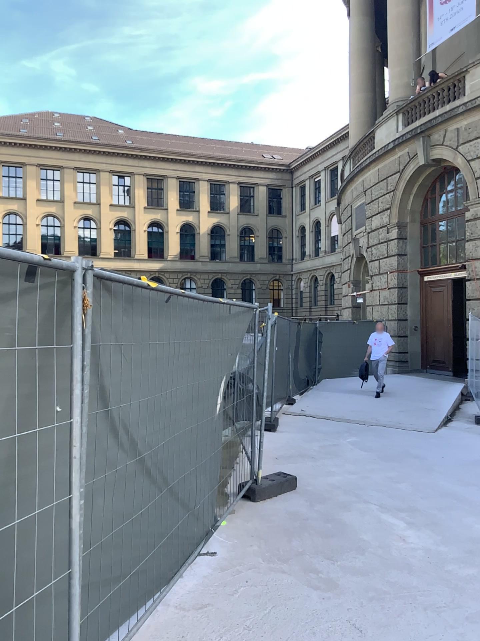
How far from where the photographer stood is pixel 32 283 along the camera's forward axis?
1955 mm

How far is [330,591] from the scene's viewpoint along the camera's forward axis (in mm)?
3502

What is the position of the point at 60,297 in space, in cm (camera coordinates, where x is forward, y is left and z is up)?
(214, 72, 6)

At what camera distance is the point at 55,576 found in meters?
2.39

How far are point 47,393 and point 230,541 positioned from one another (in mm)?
2547

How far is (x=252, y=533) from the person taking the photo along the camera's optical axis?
438 centimetres

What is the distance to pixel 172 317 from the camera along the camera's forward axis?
11.4ft

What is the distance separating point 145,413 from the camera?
10.8 ft

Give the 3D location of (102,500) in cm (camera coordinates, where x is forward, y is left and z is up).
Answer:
(284, 73, -99)

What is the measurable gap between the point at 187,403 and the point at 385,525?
211cm

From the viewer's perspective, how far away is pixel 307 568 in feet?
12.5

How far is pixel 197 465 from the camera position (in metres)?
4.25

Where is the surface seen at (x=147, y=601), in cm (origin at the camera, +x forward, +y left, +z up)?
(315, 54, -169)

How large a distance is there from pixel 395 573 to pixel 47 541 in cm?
253

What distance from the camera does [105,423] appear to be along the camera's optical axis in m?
2.63

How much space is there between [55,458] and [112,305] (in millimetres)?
737
